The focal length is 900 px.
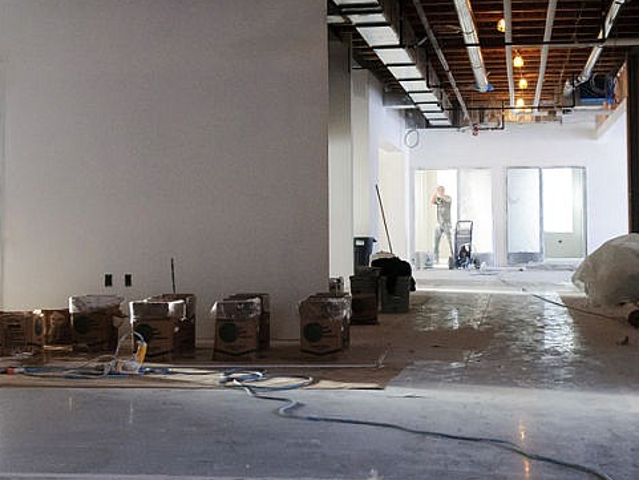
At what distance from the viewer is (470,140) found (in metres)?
18.8

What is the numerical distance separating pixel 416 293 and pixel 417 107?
441cm

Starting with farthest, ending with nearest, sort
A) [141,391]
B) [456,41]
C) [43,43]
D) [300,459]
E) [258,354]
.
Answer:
[456,41] > [43,43] > [258,354] > [141,391] > [300,459]

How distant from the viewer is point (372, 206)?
12867mm

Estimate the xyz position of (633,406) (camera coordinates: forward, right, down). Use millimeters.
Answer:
(4420, 1566, 831)

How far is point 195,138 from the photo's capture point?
7379mm

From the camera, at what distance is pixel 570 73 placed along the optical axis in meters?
14.2

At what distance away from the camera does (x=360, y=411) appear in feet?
14.6

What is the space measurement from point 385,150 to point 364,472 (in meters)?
14.4

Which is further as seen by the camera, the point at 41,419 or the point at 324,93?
the point at 324,93

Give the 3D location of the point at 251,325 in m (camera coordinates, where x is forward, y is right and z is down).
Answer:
(6.28, -0.47, 0.59)

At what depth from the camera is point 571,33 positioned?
11578 millimetres

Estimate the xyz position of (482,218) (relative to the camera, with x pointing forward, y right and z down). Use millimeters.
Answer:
(19738, 3635, -470)

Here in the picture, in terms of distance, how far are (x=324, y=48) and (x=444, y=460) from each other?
4347 millimetres

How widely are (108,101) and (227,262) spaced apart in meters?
1.70

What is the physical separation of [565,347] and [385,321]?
7.97 feet

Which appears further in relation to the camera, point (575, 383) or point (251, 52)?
point (251, 52)

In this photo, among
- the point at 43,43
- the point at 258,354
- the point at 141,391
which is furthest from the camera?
the point at 43,43

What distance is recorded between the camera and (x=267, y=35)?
7.25m

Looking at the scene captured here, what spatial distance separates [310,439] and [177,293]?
365cm

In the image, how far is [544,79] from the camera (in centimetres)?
1437

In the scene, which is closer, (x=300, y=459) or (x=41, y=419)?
(x=300, y=459)

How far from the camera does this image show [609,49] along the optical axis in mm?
12307
